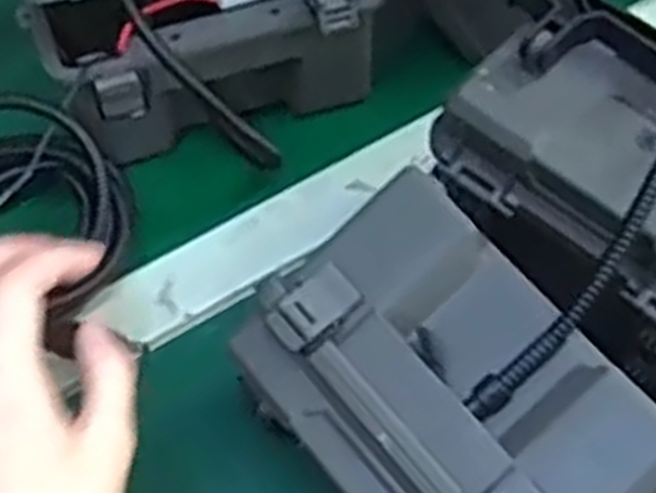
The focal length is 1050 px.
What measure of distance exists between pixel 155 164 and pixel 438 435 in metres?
0.27

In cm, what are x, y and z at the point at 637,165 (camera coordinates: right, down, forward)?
(12.8, -3.3, 43.4)

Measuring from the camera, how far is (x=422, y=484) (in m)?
0.39

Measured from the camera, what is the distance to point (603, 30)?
1.510 feet

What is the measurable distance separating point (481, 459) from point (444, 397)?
0.092 feet

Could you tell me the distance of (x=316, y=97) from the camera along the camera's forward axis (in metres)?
0.60

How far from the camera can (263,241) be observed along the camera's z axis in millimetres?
552

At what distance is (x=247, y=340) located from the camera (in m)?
0.43

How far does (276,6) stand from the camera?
54.5 cm

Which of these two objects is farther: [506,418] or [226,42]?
[226,42]

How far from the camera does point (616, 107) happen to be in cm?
45.5

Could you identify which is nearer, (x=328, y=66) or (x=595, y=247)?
(x=595, y=247)

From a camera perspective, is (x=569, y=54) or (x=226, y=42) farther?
(x=226, y=42)

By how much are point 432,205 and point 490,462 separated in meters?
0.11

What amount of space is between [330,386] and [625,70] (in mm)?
191

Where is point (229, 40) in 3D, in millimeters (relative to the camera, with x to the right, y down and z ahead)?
(-49, -103, 542)

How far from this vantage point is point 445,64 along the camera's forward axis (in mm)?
622

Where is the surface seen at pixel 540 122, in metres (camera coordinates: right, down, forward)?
(0.092, -0.053, 0.453)

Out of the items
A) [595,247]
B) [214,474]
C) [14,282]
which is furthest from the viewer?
[214,474]

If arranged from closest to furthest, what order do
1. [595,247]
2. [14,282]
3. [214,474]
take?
[14,282], [595,247], [214,474]

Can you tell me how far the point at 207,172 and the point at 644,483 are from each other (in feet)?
1.07

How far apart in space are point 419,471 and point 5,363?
15.3 cm

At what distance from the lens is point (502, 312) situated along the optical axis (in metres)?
0.41
